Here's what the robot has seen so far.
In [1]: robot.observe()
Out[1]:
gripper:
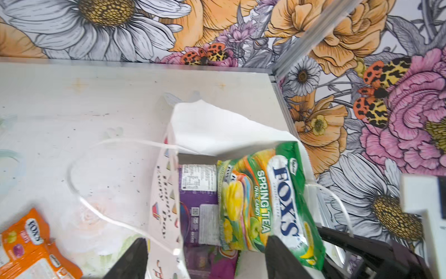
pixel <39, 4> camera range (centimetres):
31.8
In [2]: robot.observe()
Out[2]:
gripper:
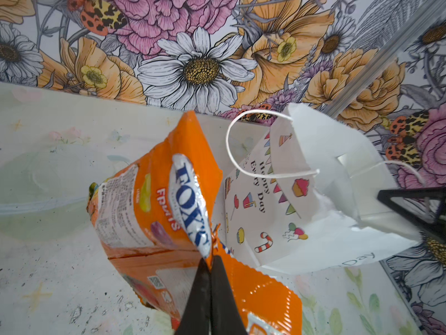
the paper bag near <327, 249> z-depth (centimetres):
24.4
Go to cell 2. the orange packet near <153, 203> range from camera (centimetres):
9.5
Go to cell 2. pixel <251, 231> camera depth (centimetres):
31.2
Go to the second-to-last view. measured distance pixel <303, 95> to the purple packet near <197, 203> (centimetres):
56.1
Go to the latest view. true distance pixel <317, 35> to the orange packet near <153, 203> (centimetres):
65.3
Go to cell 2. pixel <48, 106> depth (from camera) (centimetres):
41.8
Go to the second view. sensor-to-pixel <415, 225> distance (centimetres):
26.8
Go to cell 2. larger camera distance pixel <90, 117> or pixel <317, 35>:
pixel <317, 35>
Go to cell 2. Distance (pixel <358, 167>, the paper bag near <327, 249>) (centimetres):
17.0
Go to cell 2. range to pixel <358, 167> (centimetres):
33.8
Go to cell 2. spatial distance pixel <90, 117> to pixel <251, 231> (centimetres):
45.4
